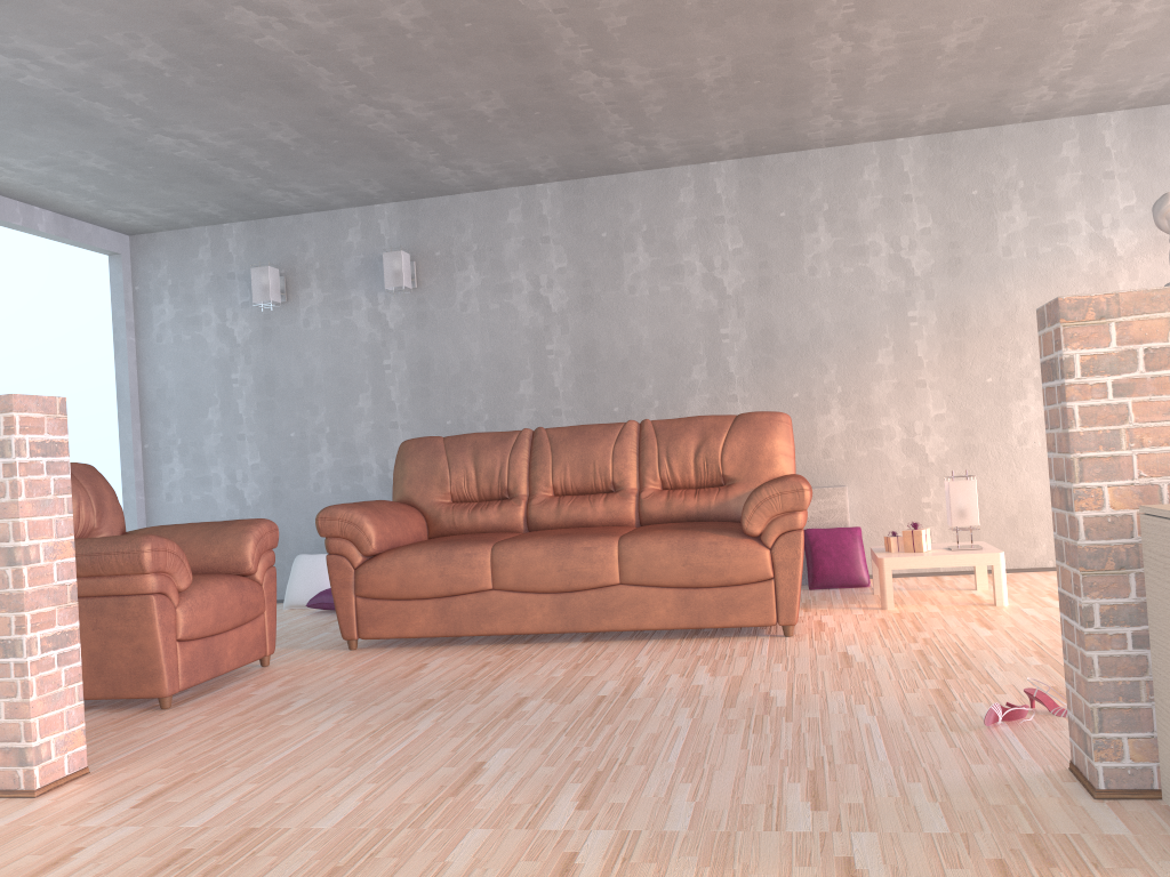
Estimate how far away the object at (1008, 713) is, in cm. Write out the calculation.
Endpoints: (984, 717), (1033, 710)
Physical size ≈ 13.3 cm
Size in pixels = √((1033 − 984)² + (717 − 710)²) = 49 px
Focal length ≈ 1010 px
Depth = focal length × physical size ÷ size in pixels = 1010 × 13.3 ÷ 49 = 274.1 cm
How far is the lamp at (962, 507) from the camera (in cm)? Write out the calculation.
Endpoints: (964, 475), (970, 548)
Physical size ≈ 34.7 cm
Size in pixels = √((970 − 964)² + (548 − 475)²) = 73 px
Depth = focal length × physical size ÷ size in pixels = 1010 × 34.7 ÷ 73 = 480.1 cm
